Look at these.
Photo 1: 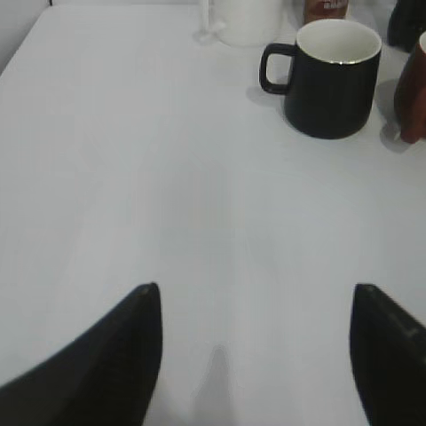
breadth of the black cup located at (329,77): 0.12 metres
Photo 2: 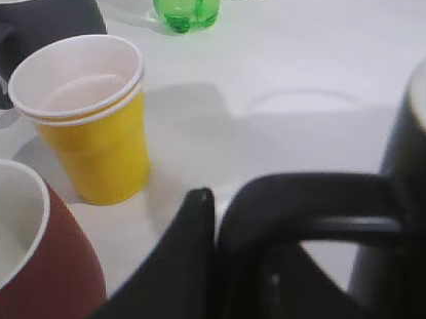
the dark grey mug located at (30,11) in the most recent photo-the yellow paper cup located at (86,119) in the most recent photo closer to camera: the yellow paper cup
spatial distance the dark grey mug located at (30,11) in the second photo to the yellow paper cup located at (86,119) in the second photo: 0.14 metres
